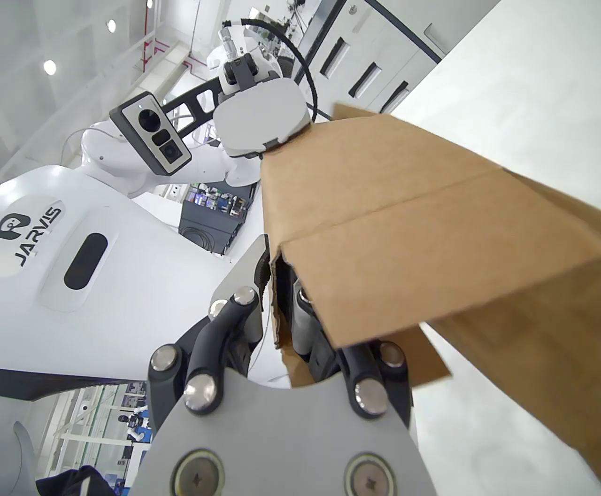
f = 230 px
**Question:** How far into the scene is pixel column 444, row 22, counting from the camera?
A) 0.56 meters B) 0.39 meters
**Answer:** A

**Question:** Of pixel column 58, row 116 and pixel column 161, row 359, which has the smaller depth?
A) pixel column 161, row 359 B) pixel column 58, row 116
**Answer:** A

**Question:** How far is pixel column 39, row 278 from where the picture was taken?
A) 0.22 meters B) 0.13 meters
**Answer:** A

